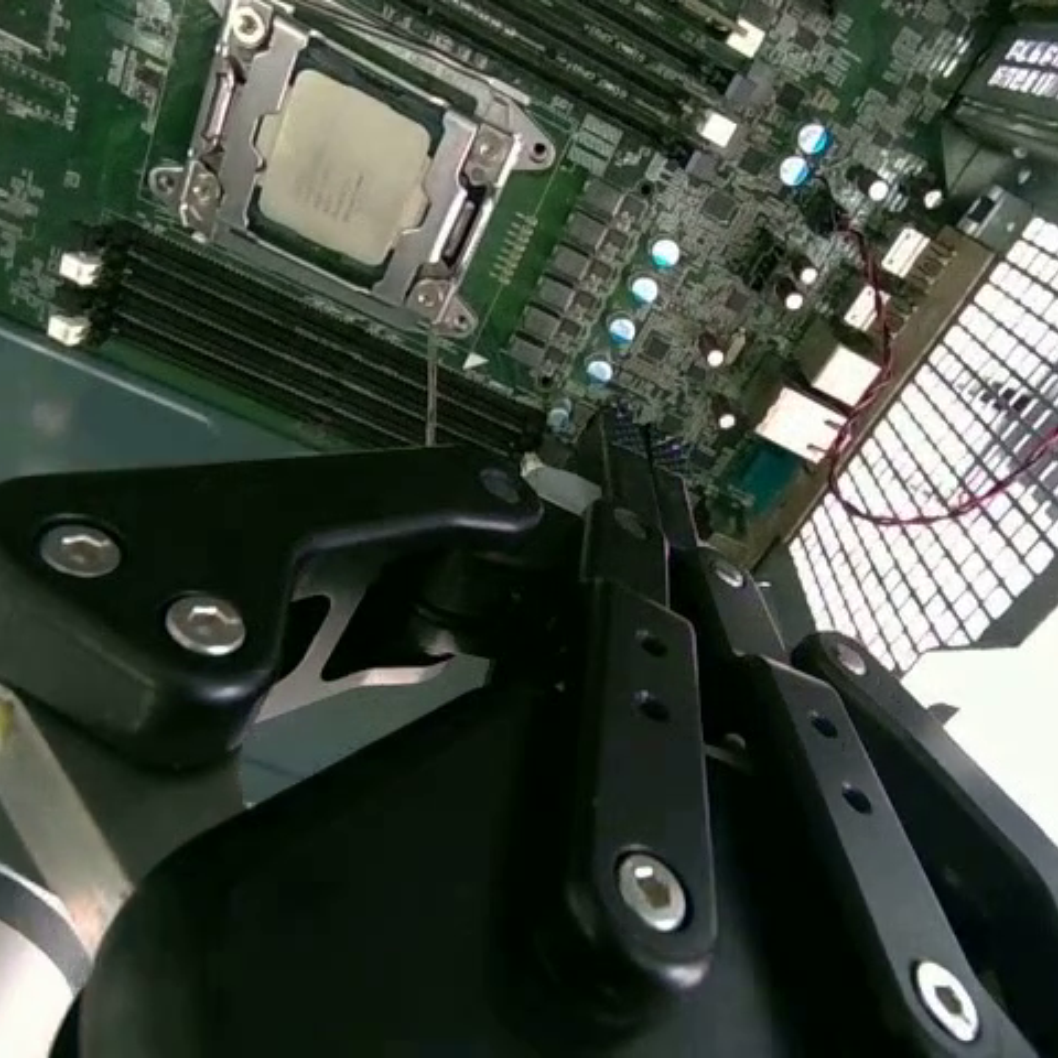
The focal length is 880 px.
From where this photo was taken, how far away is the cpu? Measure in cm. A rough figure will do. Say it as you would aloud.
Twenty-four centimetres.
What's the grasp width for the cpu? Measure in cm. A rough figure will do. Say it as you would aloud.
Five centimetres.
